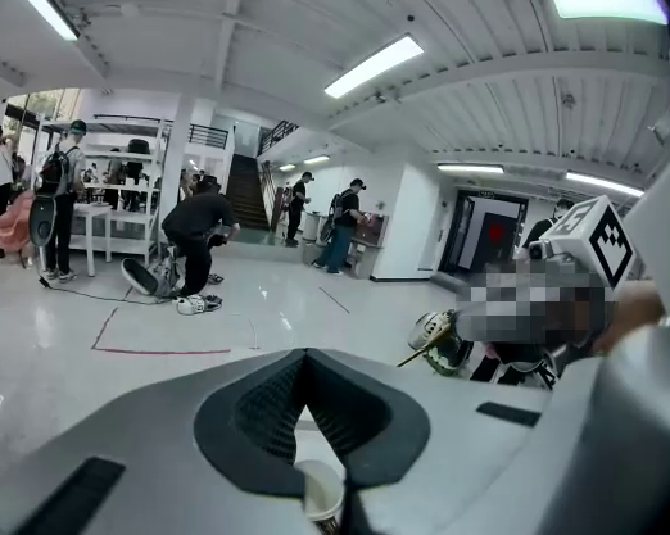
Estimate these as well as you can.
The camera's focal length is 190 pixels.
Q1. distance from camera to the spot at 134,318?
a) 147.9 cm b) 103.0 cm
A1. b

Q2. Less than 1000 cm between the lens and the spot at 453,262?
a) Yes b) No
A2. a

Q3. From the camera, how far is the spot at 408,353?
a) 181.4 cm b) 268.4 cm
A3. a

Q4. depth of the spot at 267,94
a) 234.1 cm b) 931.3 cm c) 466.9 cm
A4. a

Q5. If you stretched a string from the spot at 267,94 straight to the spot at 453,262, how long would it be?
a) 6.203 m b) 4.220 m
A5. a

